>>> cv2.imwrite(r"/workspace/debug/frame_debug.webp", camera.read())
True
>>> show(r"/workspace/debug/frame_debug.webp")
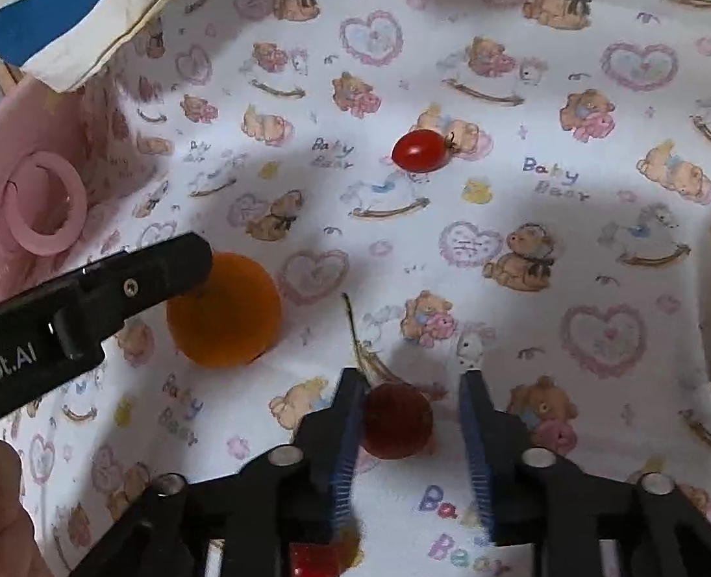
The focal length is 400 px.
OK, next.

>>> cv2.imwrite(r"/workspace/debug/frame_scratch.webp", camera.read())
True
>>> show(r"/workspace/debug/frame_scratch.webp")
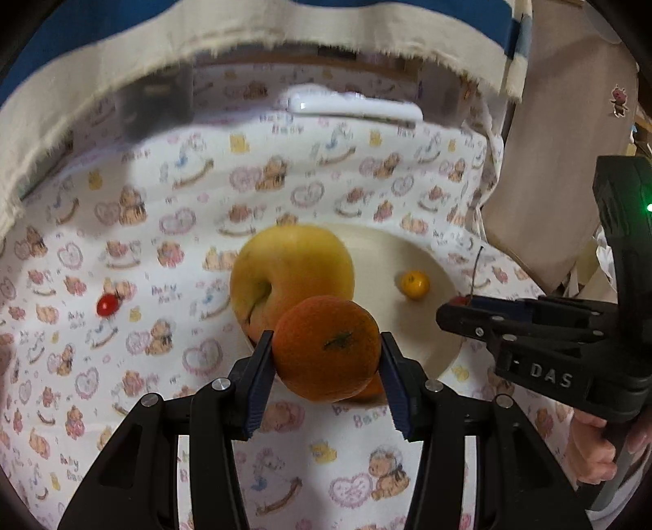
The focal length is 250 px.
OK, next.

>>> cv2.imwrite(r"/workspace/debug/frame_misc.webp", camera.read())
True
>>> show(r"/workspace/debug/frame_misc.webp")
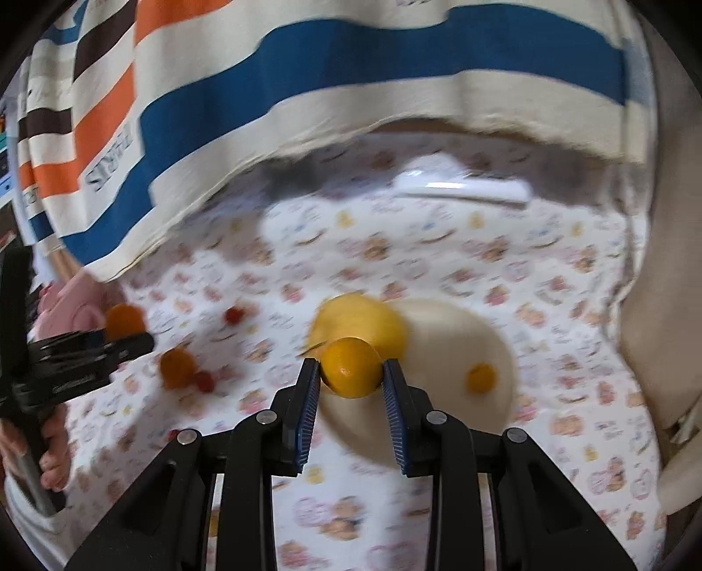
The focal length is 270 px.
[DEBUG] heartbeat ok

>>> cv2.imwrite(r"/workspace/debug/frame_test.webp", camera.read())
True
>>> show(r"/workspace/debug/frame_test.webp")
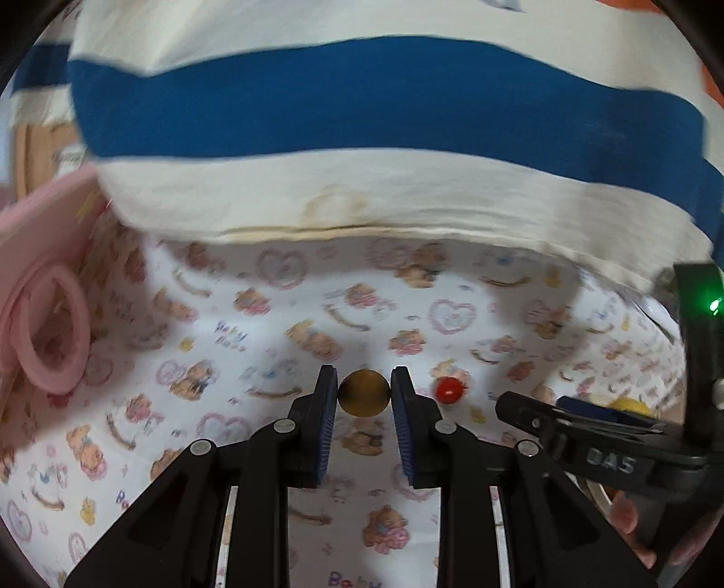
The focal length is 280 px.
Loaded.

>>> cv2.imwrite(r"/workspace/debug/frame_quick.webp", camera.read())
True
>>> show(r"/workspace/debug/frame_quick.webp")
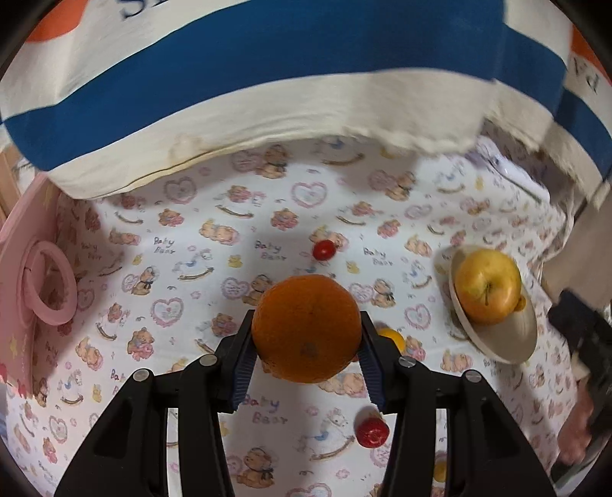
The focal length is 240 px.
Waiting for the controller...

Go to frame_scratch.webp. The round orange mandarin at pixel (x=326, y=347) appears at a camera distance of 9 cm.
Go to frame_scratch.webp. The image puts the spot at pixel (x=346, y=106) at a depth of 19 cm.
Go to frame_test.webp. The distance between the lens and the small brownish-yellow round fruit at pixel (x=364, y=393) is 12 cm.
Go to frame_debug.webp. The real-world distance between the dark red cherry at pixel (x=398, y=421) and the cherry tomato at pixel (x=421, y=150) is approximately 14 cm.
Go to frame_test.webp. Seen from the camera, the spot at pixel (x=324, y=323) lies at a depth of 22 cm.
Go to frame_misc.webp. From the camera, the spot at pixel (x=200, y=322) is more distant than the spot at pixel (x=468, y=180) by 14 cm.
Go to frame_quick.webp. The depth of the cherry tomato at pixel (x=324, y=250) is 26 cm.
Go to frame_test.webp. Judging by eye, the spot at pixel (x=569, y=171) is 10 cm from the camera.
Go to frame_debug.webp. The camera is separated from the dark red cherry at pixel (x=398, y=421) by 11 cm.
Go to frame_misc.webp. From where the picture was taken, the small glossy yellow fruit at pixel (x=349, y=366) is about 11 cm away.
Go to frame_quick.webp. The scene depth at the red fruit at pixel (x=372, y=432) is 14 cm.
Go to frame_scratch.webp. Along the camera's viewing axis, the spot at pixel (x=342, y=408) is 16 cm out.
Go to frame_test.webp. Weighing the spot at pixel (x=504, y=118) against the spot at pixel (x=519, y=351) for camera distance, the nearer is the spot at pixel (x=504, y=118).
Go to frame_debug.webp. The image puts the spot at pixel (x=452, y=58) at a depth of 17 cm.
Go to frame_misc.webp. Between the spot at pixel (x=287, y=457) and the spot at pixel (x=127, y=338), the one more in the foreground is the spot at pixel (x=287, y=457).
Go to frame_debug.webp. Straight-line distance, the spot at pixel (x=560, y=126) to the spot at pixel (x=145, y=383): 25 cm.
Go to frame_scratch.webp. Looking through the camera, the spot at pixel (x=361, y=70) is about 28 cm away.
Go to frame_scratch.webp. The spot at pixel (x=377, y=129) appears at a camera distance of 22 cm.
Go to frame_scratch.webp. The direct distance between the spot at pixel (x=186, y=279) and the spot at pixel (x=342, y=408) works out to 20 cm.
